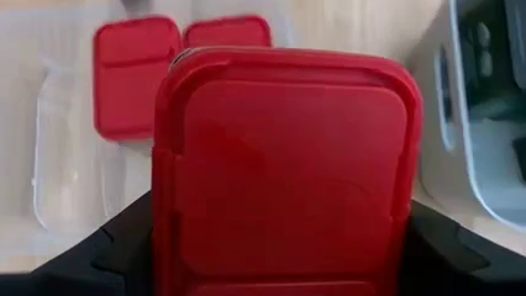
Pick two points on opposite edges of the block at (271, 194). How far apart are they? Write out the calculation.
Physical span ≈ 4.6 cm
Opposite edges: (152, 194), (410, 194)
Span in the image = 410 - 152 = 258 px
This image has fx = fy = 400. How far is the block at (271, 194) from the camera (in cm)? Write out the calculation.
Distance from the camera = focal length · physical span / span in the image = 400 · 4.6 / 258 = 7.1 cm
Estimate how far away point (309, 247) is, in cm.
7.2
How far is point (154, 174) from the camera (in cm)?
7.0
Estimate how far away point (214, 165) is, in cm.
6.8
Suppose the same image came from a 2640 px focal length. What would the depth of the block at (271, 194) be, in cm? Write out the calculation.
Distance from the camera = focal length · physical span / span in the image = 2640 · 4.6 / 258 = 47.1 cm
